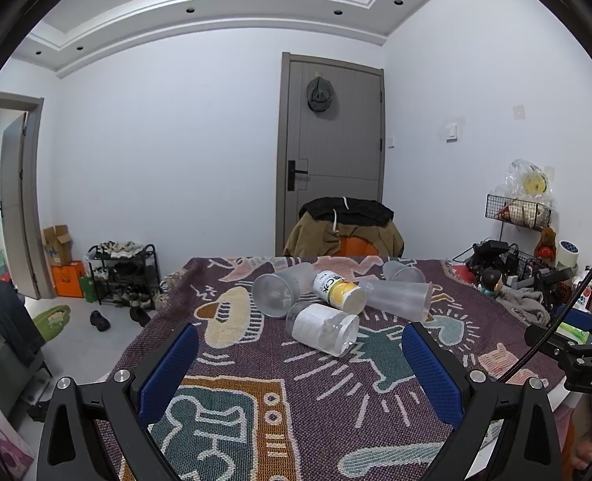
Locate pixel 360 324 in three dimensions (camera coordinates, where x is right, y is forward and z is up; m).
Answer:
(0.121, 0.425, -0.156)

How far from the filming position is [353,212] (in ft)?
4.154

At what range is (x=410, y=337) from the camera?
97 mm

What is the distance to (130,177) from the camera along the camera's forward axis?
1.621m

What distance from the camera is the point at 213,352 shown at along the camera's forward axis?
0.333m

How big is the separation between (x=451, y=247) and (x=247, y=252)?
147.6 cm

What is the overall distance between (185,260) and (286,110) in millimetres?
1444

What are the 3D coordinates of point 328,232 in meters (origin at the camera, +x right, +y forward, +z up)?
(0.167, 1.247, 0.042)

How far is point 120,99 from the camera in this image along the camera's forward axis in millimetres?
1416

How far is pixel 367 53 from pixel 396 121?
73.7 cm

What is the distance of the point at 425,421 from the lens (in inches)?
7.93

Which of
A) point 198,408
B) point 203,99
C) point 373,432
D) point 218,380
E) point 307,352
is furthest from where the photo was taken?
point 203,99

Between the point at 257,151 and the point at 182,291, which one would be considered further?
the point at 257,151

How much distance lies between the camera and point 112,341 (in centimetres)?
121.5

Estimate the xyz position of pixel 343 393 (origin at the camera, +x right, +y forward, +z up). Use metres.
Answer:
(0.062, 0.265, -0.197)

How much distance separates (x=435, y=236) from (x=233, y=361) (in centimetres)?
135.3

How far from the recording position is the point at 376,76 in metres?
1.688

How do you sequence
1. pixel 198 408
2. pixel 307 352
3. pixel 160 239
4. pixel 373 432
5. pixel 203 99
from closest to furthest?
1. pixel 373 432
2. pixel 198 408
3. pixel 307 352
4. pixel 203 99
5. pixel 160 239

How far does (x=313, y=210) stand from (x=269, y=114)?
96.1 centimetres

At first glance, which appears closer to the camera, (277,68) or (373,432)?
(373,432)

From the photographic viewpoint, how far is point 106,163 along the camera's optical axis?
5.052 ft

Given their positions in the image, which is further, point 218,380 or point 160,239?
point 160,239

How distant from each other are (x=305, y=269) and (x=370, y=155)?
1.640m
